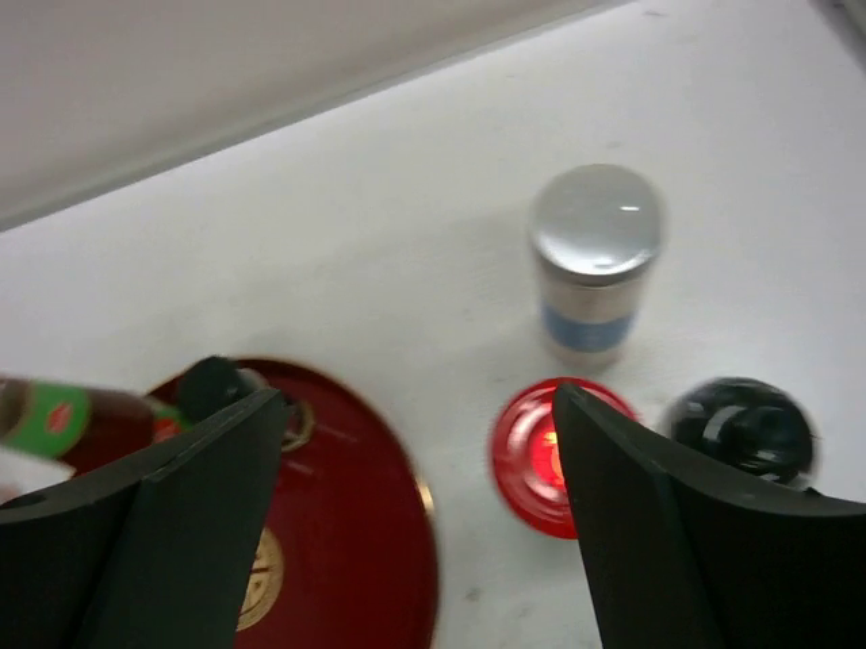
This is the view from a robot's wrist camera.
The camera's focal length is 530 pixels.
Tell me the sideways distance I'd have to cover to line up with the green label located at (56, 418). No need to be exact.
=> Probably 19 centimetres to the left.
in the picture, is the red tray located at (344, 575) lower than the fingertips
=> Yes.
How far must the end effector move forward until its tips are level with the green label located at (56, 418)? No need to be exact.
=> 6 centimetres more.
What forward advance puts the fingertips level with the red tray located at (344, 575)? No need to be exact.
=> Something like 2 centimetres.
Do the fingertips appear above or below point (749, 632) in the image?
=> In the image, the fingertips are above point (749, 632).
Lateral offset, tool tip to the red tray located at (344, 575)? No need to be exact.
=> Probably 5 centimetres to the left.
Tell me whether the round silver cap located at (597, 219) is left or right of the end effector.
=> Hmm, right.
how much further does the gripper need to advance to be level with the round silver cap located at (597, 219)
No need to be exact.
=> 11 centimetres along the approach axis.
